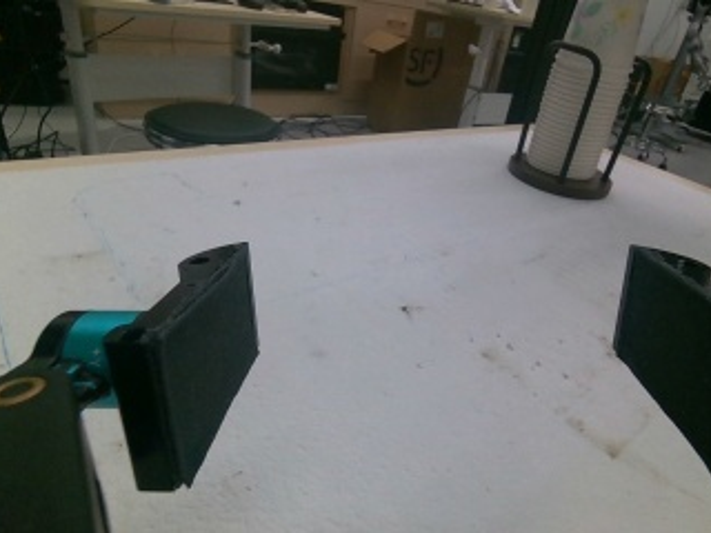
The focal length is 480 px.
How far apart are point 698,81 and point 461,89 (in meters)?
2.612

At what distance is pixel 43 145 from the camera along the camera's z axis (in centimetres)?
190.8

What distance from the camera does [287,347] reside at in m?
0.228

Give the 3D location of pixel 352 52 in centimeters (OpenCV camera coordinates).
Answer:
(-1.5, -127.3, 286.7)

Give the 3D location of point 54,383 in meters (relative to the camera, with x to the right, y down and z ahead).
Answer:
(-0.038, 0.015, 0.065)

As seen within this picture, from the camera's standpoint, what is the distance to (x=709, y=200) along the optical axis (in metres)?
0.520

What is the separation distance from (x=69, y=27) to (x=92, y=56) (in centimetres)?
11.8

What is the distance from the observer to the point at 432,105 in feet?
8.989

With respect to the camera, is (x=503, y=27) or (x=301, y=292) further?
(x=503, y=27)

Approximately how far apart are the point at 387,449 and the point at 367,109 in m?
2.985

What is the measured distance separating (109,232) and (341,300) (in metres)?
0.146

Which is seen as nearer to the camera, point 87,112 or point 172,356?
point 172,356

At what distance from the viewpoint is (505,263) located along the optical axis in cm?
32.4

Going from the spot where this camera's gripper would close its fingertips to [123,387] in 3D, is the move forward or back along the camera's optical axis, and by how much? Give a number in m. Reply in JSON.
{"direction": "back", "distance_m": 0.043}

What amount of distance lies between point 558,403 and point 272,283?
160mm

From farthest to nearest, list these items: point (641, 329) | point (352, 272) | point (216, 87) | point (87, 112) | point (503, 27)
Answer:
point (503, 27), point (216, 87), point (87, 112), point (352, 272), point (641, 329)

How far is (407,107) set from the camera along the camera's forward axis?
269.7 cm

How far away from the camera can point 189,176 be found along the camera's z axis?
0.379 meters

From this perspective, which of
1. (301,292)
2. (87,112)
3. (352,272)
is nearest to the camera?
(301,292)

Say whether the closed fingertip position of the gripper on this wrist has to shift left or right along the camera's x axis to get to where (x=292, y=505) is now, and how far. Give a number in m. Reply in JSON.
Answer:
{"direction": "left", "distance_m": 0.039}

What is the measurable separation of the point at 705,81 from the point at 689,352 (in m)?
4.992

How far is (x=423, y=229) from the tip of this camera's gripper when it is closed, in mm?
244

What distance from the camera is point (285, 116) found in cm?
284.4

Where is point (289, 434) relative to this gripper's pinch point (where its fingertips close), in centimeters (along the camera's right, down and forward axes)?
(-4.3, 5.7, 7.4)

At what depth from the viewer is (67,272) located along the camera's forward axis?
257 millimetres

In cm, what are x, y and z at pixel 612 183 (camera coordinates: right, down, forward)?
(26.8, -8.7, 48.1)
